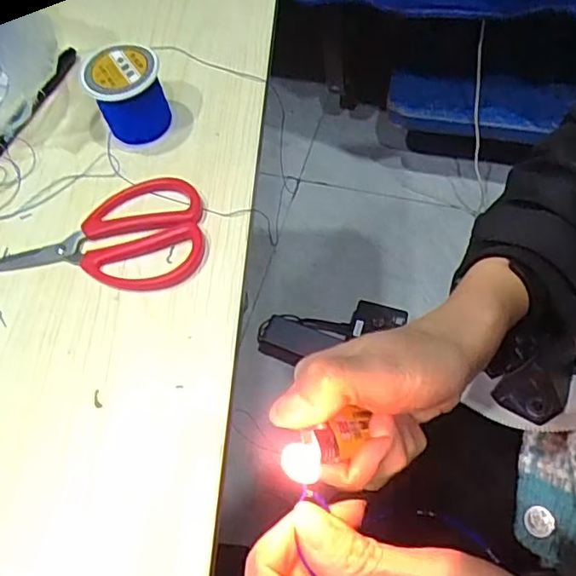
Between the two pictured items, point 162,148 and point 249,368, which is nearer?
point 162,148

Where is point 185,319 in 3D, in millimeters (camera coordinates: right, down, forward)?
(-66, 21, 367)

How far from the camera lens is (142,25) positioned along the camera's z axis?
493 millimetres

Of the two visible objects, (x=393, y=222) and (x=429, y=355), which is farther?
(x=393, y=222)

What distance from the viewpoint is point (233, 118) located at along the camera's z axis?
17.61 inches

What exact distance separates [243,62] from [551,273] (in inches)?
11.84

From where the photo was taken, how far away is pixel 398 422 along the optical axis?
0.25m

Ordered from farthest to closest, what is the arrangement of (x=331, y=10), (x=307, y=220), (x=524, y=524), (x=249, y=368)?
(x=307, y=220)
(x=249, y=368)
(x=331, y=10)
(x=524, y=524)

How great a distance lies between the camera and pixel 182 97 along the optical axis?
0.46 meters

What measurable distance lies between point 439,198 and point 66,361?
2.613 ft

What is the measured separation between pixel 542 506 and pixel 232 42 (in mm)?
410

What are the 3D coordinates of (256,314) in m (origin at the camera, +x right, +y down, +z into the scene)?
(-0.052, 0.044, 0.926)

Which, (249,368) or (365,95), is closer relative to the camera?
(249,368)

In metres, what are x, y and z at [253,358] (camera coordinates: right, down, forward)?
(-0.054, 0.110, 0.898)

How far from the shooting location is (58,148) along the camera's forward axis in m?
0.45

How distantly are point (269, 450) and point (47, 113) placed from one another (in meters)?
0.54

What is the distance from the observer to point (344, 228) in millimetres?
998

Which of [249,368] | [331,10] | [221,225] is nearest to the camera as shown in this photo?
[221,225]

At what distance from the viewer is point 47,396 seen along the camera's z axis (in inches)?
13.83

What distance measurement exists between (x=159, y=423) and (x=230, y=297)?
9.0cm

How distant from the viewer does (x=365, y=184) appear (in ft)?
3.38

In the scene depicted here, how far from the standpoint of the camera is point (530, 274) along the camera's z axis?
295mm

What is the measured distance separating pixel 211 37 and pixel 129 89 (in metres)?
0.13
